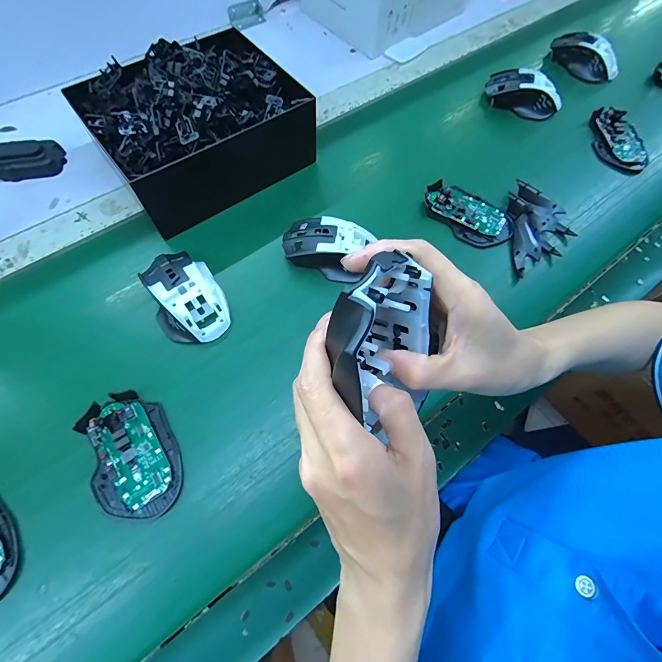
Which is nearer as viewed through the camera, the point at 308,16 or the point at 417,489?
the point at 417,489

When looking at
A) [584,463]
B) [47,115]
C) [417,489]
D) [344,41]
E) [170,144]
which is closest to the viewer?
[417,489]

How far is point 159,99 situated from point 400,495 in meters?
0.437

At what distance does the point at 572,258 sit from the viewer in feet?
1.413

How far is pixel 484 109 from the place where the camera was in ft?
1.761

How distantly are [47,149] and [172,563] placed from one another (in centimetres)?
51.3

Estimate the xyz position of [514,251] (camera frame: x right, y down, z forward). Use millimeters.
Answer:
(224, -97, 429)

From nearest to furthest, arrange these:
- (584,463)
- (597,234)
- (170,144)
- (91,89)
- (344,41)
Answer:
(584,463), (170,144), (91,89), (597,234), (344,41)

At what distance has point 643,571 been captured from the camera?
183 mm

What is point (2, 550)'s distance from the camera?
0.285 metres

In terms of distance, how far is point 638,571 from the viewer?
18.4 centimetres

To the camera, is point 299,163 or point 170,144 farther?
point 299,163

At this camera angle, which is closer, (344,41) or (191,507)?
(191,507)

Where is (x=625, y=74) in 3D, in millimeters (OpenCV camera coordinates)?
(473, -412, 566)

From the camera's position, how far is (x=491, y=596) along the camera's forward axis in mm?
213

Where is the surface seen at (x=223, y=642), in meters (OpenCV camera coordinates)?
(-0.083, 0.243, 0.274)

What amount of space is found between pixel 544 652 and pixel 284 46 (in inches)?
31.46

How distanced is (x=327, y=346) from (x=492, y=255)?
13.46 inches

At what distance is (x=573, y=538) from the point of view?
0.213 metres

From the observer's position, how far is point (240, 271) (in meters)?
0.404

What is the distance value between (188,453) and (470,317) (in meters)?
0.277

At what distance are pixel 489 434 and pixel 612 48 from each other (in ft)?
2.136

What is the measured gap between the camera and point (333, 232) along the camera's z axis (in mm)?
389
